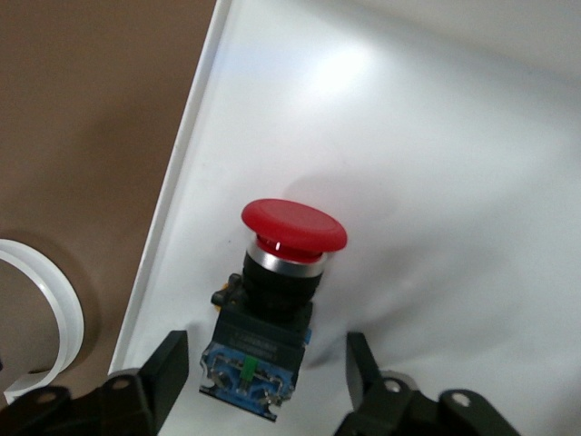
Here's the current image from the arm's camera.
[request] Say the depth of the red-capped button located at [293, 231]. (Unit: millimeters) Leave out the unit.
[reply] 129
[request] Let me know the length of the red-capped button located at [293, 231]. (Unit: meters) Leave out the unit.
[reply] 0.041
